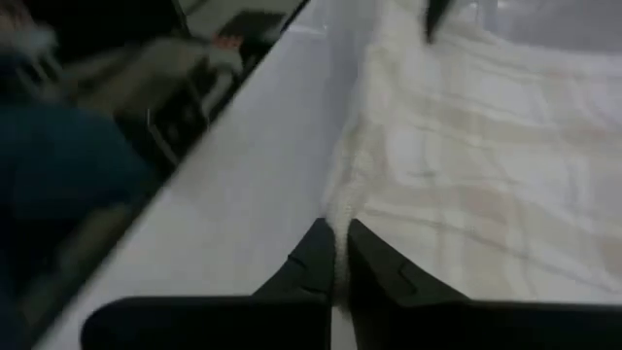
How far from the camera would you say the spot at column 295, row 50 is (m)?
0.296 m
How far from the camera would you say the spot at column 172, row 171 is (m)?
0.208 m
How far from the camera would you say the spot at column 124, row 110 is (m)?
0.186 m
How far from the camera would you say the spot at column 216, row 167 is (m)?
0.210 m
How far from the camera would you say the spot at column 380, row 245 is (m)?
0.084 m
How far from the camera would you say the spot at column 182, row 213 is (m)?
0.189 m
